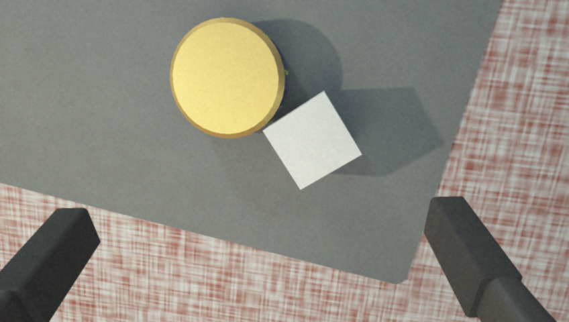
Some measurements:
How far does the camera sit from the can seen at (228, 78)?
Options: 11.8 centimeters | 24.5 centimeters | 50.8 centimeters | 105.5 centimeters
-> 24.5 centimeters
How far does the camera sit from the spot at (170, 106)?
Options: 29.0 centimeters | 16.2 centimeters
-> 29.0 centimeters
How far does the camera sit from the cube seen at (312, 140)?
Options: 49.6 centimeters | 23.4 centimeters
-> 23.4 centimeters
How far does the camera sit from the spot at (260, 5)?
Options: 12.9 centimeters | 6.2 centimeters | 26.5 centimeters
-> 26.5 centimeters
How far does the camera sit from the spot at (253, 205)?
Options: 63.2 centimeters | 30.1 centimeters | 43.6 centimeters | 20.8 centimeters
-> 30.1 centimeters
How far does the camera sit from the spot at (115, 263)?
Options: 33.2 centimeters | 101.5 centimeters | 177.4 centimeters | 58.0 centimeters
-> 33.2 centimeters
